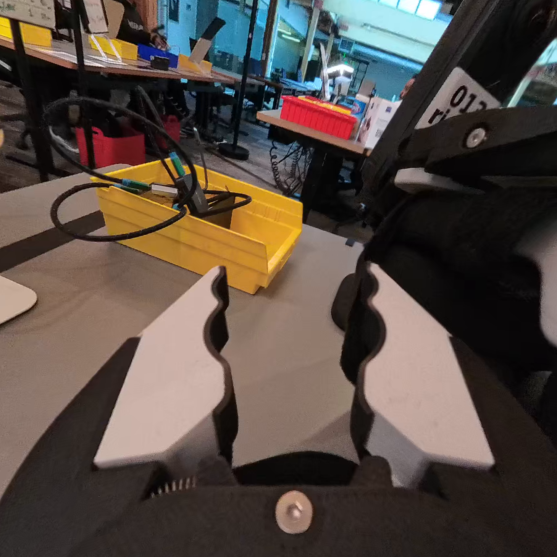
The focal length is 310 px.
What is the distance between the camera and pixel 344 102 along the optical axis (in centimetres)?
401.8

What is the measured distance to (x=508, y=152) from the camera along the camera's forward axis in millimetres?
91

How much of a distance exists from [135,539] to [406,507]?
42mm

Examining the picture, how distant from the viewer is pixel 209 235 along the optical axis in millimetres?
460

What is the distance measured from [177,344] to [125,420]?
25mm

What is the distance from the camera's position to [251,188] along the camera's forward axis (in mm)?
622

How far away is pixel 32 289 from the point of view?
0.408m

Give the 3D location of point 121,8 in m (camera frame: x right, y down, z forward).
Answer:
(-1.029, -1.784, 2.255)

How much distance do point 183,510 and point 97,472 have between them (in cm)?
2.2

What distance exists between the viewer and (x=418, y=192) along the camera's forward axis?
142 millimetres

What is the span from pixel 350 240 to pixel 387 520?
75.8 cm

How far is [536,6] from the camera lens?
0.134 m

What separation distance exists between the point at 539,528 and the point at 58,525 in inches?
3.13

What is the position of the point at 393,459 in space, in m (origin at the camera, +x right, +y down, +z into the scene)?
(0.025, 0.039, 0.063)

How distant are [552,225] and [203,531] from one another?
115 mm

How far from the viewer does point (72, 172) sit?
7.884 ft

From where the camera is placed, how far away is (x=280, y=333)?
441 millimetres

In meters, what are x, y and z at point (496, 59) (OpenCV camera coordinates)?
(0.103, -0.101, 0.145)
